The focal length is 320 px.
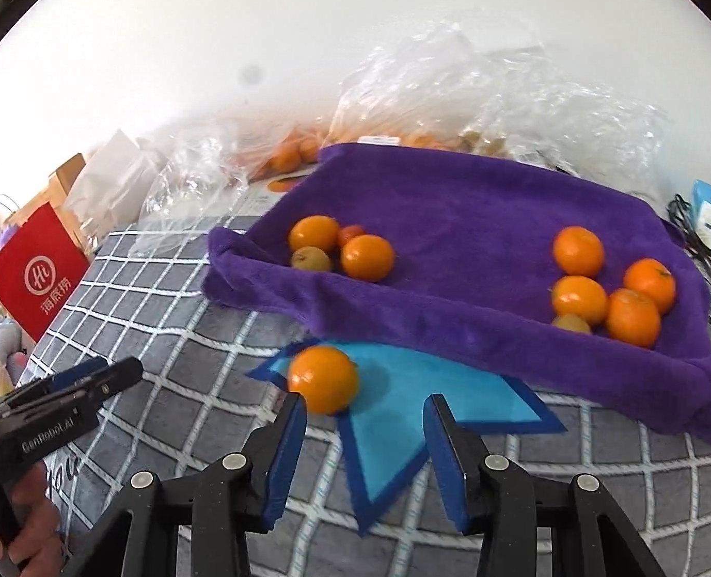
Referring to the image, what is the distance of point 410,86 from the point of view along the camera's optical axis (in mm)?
340

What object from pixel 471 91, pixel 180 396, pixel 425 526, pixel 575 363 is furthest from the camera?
pixel 471 91

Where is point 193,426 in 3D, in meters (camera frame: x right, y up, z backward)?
(-0.093, -0.076, -0.152)

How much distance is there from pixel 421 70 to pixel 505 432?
391 mm

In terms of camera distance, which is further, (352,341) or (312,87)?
(312,87)

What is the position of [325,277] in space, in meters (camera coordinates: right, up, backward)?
(-0.016, 0.006, -0.169)

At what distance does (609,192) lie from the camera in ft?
0.74

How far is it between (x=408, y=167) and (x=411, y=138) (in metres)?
0.06

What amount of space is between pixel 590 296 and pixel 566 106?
27.2 cm

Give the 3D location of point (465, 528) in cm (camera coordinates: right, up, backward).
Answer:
(2.7, -5.7, -5.7)

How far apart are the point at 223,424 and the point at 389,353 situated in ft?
0.33

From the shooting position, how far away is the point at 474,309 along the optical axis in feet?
0.47

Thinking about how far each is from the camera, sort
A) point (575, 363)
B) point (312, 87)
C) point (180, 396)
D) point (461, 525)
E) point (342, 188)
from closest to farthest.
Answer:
point (461, 525), point (575, 363), point (180, 396), point (342, 188), point (312, 87)

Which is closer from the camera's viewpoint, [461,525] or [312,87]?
[461,525]

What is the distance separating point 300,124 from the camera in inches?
16.09

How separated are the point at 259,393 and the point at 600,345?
179mm

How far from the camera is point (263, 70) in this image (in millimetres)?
407

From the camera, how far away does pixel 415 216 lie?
10.46 inches

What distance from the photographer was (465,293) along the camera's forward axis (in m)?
0.19

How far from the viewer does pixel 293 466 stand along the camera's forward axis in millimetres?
85

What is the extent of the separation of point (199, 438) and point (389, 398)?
108mm

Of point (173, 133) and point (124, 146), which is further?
point (173, 133)

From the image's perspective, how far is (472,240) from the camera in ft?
0.76
